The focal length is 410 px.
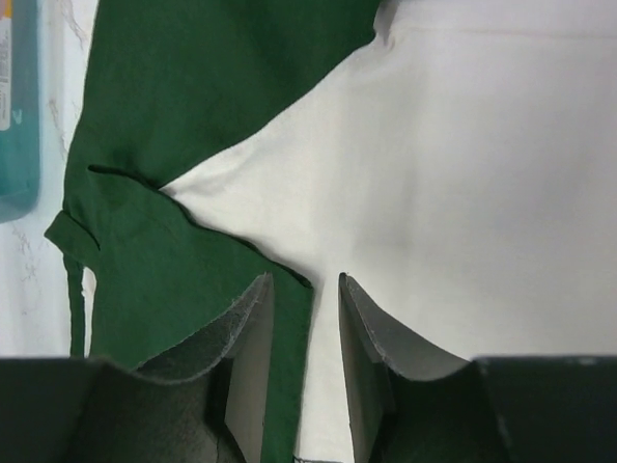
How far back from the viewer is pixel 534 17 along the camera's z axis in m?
0.127

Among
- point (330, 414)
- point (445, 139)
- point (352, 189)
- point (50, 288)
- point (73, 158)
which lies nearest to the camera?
point (445, 139)

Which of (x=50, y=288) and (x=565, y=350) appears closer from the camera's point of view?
(x=565, y=350)

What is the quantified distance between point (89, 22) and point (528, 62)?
287 mm

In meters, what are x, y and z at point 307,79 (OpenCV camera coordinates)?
(0.000, -0.066, 0.175)

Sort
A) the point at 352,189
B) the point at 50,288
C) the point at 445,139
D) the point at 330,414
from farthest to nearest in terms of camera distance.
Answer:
the point at 50,288
the point at 330,414
the point at 352,189
the point at 445,139

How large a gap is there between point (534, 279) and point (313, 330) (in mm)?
102

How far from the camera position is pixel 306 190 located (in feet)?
0.626

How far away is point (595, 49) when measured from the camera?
0.392 feet

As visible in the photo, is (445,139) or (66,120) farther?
(66,120)

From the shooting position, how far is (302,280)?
0.640ft

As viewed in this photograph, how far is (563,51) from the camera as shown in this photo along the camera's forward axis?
4.88 inches

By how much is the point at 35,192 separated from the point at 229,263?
10.28 inches

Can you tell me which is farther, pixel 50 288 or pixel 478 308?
pixel 50 288

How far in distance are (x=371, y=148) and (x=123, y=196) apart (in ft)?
0.586

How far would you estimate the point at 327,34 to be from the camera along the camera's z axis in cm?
16.4

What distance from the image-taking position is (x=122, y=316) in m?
0.296

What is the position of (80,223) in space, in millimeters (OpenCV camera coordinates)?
(-180, -6, 319)

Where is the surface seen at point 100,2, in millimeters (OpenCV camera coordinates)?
(-136, -149, 261)

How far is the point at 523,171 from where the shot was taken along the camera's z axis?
136 mm

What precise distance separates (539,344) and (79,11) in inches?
13.68

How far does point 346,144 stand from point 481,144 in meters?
0.055

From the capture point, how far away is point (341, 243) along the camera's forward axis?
0.183 meters
